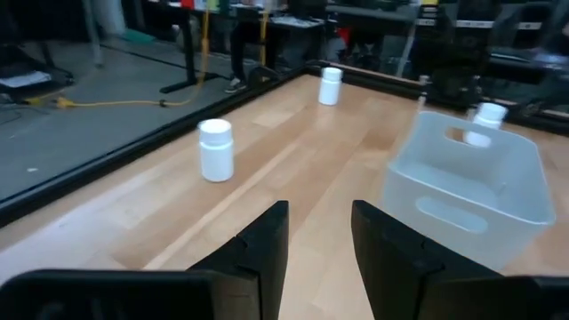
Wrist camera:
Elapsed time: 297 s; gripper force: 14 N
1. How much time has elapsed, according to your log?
297 s
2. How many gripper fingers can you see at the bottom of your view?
Two fingers.
3. Work out how far the basket located at (471, 179) is from point (335, 112). Roughly is fine. Tell me briefly.
Roughly 277 millimetres.
4. What's the depth to point (271, 42)? Roughly is fine. Tell me briefly.
Maybe 2245 millimetres.
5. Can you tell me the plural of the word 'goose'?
Geese.
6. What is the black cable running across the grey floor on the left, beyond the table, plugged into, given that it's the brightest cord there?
The brightest cord there is yellow, not black.
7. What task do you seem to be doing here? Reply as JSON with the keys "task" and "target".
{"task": "picking up items and putting them in the bin", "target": "white bottles"}
8. Tell me the distance between the camera and the basket located at (471, 179). Roughly is fine. Tell me briefly.
Roughly 412 millimetres from the viewpoint.
9. Could you estimate how far point (318, 32) is from the camera? Roughly is fine. Answer in a sentence.
That's 2137 millimetres.
